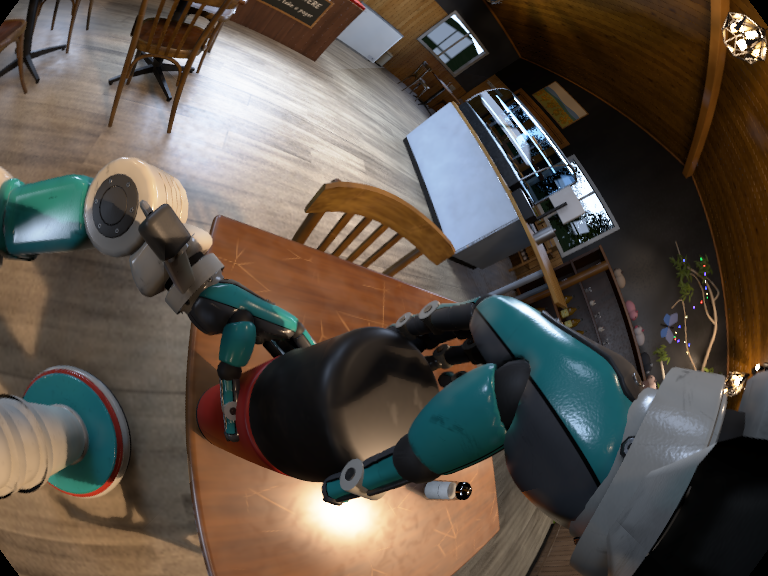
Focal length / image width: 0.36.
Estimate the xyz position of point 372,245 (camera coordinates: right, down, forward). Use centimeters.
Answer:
(-7.8, -28.7, 187.7)

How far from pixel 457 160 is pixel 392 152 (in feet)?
2.358

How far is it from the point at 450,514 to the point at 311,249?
58.4cm

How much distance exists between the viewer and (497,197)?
229.7 centimetres

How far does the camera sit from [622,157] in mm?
3303

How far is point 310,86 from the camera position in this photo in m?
2.211

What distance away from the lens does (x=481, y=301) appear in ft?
0.287

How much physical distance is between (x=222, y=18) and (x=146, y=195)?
2.053 m

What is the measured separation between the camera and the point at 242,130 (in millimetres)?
1392

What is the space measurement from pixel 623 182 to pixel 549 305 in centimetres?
262.4

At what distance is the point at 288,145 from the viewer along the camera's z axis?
65.00 inches

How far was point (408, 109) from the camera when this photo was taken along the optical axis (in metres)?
4.338

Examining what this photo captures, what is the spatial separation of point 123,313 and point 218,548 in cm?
90.9

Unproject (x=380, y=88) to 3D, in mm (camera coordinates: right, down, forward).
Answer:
(-58, -3279, 3799)

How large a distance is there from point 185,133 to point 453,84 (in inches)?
265.90

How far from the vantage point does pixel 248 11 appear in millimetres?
1683

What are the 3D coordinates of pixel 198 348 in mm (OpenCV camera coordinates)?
(-214, 70, 270)

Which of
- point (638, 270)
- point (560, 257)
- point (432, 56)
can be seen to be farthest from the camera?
point (432, 56)

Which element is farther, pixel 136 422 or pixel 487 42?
pixel 487 42

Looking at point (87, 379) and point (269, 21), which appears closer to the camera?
point (87, 379)

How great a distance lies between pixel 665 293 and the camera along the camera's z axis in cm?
275.8

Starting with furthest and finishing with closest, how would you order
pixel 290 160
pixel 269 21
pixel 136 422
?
1. pixel 269 21
2. pixel 290 160
3. pixel 136 422

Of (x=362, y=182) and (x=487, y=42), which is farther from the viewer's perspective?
(x=487, y=42)
